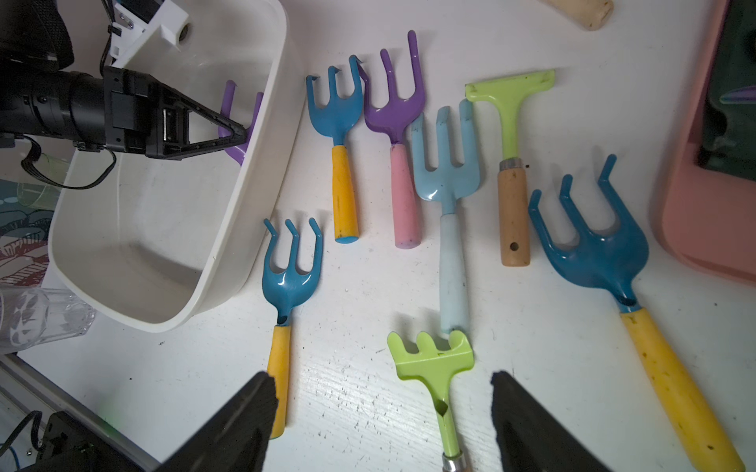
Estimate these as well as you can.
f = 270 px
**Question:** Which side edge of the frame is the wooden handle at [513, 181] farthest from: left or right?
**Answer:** Left.

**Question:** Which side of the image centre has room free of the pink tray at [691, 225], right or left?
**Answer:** Left.

